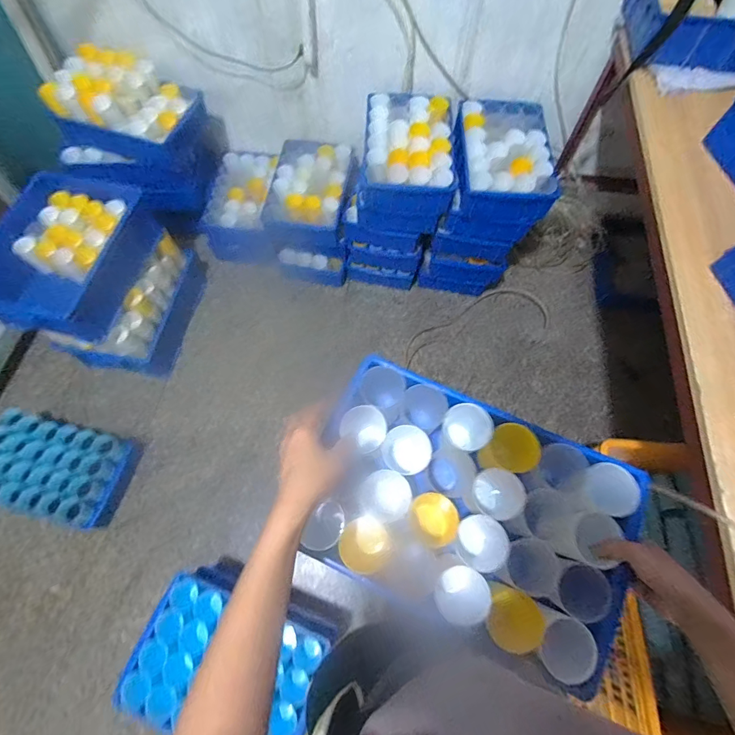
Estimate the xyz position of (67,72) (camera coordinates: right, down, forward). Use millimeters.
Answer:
(-996, -979, 1313)

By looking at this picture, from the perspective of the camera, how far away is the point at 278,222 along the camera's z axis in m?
1.439

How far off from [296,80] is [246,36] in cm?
19.3

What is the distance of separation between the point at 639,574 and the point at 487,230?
110.9cm

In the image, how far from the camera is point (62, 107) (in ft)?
4.122

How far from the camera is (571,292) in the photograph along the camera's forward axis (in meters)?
1.593

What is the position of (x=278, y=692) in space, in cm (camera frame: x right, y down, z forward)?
(-19.3, 70.8, 86.1)

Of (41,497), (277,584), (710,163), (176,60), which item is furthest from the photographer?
(176,60)

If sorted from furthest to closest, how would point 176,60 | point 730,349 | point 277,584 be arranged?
point 176,60 → point 730,349 → point 277,584

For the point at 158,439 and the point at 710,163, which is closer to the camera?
the point at 710,163

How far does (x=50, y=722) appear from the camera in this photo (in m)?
1.045

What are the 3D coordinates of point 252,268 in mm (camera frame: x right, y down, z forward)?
(-469, -404, 1607)

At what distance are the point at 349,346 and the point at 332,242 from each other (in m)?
0.398

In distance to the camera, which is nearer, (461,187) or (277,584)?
(277,584)

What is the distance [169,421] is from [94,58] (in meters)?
1.231

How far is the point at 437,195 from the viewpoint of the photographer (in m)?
1.162

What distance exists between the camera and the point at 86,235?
1.234 metres

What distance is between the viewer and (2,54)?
4.550 feet

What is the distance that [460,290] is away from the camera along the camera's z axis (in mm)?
1566

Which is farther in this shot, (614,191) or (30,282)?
(614,191)

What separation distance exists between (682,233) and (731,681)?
0.753 m

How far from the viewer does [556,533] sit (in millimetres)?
493

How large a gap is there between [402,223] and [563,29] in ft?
2.273
